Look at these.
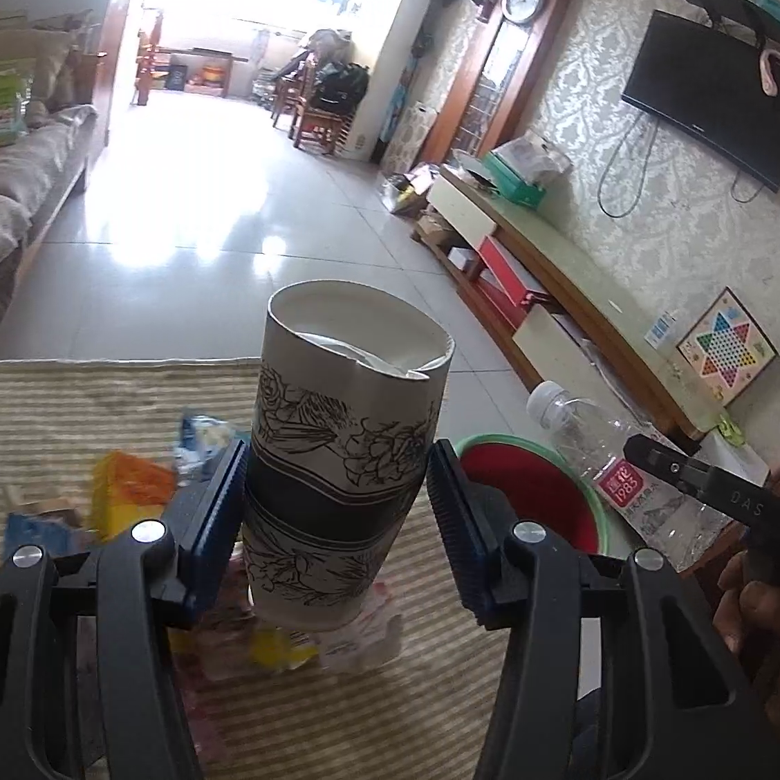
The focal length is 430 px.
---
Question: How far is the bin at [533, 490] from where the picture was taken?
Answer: 516 millimeters

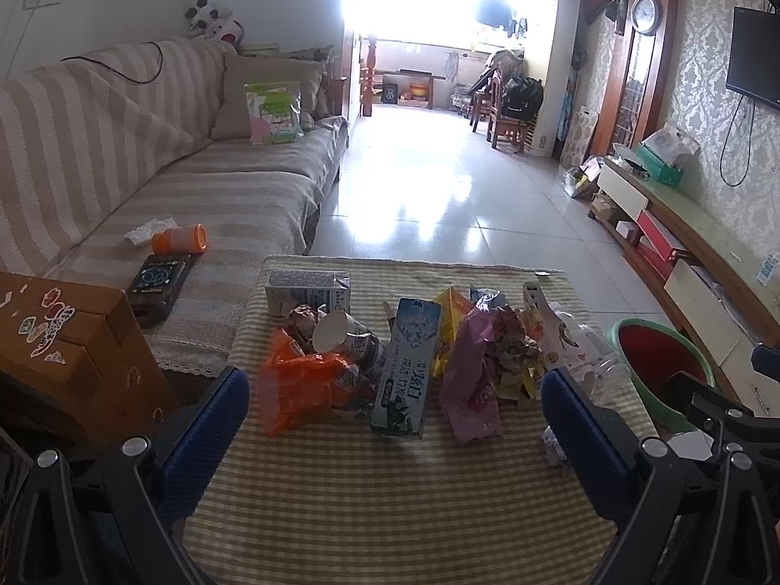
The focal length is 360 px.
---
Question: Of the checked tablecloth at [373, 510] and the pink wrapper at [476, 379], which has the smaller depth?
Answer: the checked tablecloth

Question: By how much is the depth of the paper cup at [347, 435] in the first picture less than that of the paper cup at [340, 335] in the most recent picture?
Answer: 281 millimeters

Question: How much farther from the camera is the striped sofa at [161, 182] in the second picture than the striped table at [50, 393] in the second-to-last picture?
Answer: 662 millimeters

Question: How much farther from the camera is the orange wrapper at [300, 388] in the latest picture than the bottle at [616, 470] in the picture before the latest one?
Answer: 124 millimeters

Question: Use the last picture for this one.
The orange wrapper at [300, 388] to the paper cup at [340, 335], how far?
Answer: 69 millimeters

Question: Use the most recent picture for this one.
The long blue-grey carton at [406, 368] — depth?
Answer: 354 millimeters

